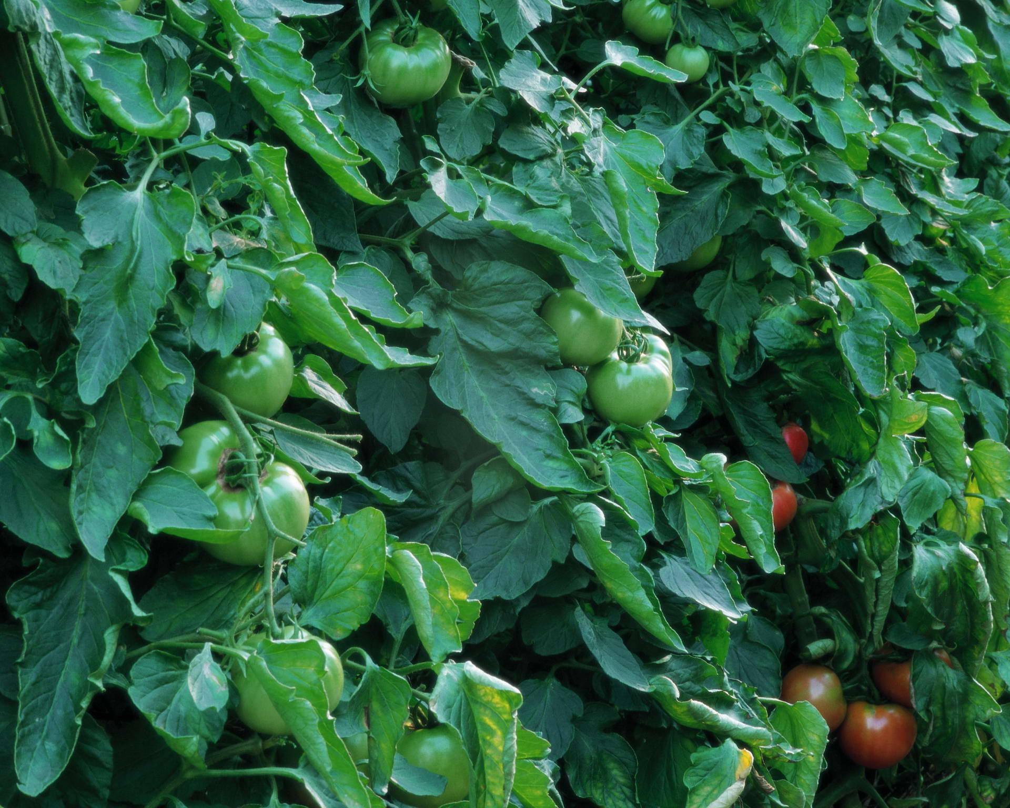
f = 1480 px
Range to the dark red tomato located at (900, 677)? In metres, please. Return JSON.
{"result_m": 1.344}
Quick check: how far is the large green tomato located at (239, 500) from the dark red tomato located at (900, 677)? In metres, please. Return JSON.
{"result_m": 0.730}
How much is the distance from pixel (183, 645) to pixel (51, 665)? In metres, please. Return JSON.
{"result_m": 0.074}
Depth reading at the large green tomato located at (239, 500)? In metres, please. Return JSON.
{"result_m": 0.863}
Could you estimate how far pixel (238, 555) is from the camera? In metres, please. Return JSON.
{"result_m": 0.869}
